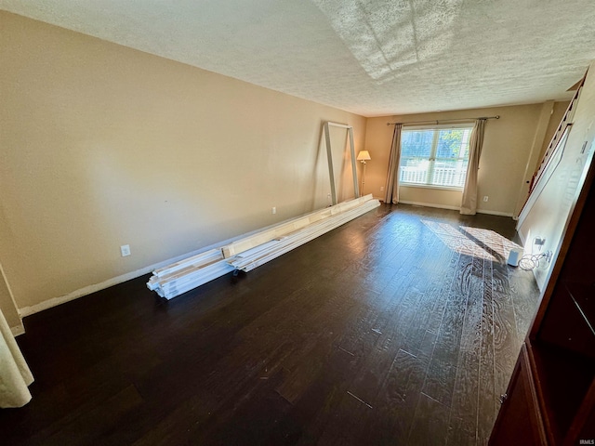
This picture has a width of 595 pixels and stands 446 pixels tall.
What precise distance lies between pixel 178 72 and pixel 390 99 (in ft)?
11.2

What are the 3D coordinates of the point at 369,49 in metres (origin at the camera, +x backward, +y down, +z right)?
(-2.11, -1.56, 0.65)

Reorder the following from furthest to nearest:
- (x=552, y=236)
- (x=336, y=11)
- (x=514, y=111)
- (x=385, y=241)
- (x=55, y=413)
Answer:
(x=514, y=111)
(x=385, y=241)
(x=552, y=236)
(x=336, y=11)
(x=55, y=413)

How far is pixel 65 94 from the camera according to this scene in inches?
75.1

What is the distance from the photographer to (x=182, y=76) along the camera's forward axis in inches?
101

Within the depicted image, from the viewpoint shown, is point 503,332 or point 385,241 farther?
point 385,241

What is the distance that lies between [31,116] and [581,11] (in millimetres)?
3970

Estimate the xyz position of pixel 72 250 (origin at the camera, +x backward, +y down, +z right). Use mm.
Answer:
(-2121, 248, -2031)

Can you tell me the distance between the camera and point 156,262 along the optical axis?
8.91ft

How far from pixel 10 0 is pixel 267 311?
8.98 feet

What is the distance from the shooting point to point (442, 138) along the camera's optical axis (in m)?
5.65

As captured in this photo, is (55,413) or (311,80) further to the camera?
(311,80)

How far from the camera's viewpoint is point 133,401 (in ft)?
4.30

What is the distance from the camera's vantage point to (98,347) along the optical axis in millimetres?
1671

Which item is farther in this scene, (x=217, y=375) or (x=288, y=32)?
(x=288, y=32)

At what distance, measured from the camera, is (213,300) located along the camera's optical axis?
2203 mm

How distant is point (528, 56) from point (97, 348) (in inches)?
177

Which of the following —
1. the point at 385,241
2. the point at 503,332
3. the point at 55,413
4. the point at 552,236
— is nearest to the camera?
the point at 55,413

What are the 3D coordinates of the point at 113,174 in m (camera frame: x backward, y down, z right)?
(-2.24, -0.47, -1.76)

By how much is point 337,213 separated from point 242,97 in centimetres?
277

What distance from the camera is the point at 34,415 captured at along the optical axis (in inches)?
48.7

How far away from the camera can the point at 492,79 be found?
3000 mm

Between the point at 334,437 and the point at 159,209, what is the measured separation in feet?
8.47
